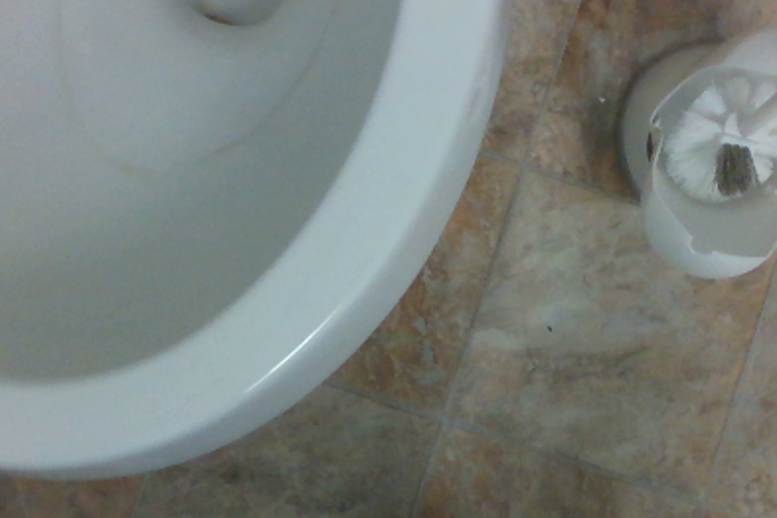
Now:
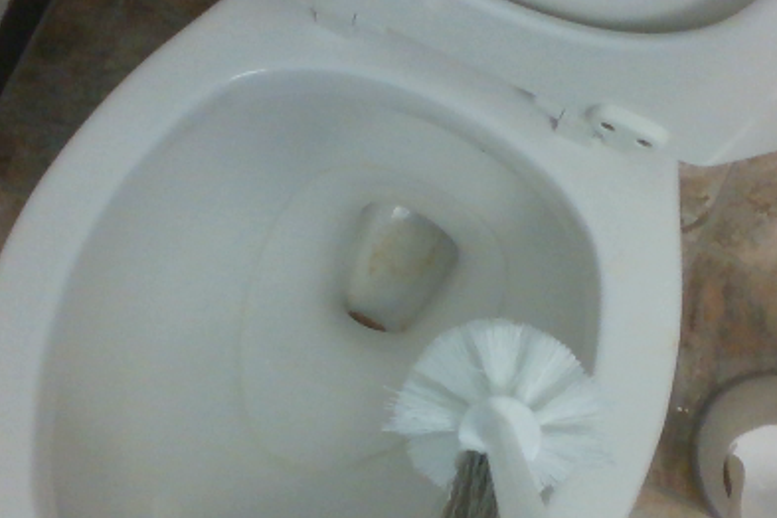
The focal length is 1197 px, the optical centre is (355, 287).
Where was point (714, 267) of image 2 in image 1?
out of view
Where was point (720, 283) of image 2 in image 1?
out of view
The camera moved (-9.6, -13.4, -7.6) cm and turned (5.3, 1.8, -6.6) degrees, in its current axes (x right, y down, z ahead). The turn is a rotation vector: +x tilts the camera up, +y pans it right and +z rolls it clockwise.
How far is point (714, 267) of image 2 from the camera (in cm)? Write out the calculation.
Same point in image 1: out of view, so can't triangulate
Estimated depth: about 95.7 cm
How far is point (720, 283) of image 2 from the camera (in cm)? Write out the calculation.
Same point in image 1: out of view, so can't triangulate
Estimated depth: about 95.6 cm
